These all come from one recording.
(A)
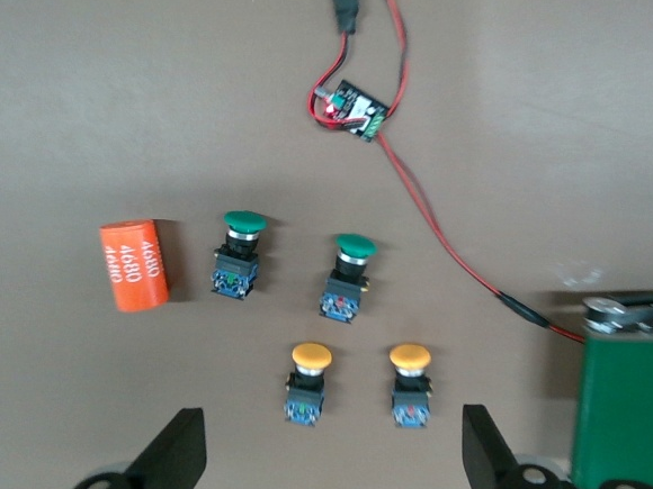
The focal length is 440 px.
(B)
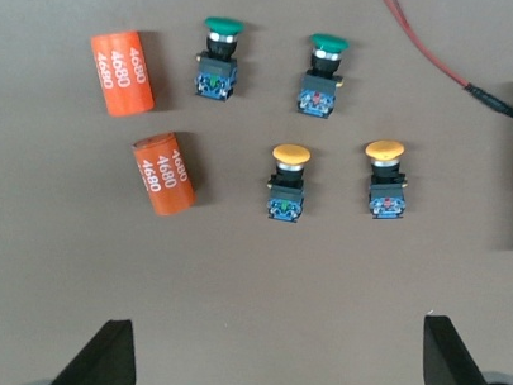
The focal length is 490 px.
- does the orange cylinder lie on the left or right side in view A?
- left
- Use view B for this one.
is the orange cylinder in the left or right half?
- left
